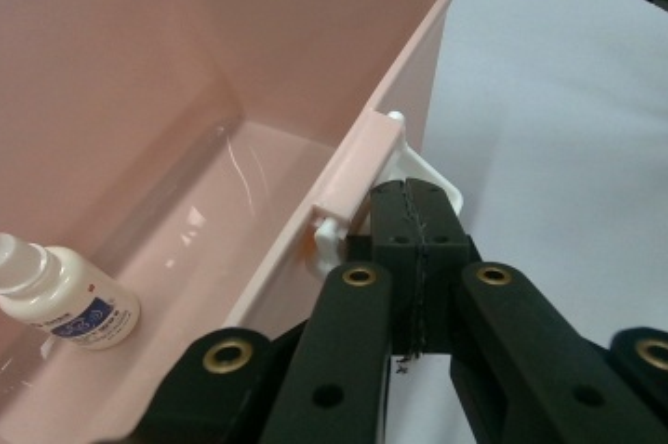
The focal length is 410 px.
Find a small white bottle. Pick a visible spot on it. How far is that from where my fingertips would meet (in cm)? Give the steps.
Where the fingertips would meet: pixel (395, 203), depth ~ 10.8 cm
Small white bottle: pixel (62, 294), depth ~ 15.4 cm
Forward = object depth - fingertip depth = 15.4 - 10.8 = 4.6 cm
Right of the fingertips ~ -12.6 cm
Down from the fingertips ~ 3.3 cm
Distance = sqrt(forward**2 + right**2 + down**2) = sqrt(4.6**2 + (-12.6)**2 + 3.3**2) = 13.8 cm
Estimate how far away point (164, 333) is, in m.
0.197
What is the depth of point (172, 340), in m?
0.195
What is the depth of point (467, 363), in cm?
7.6
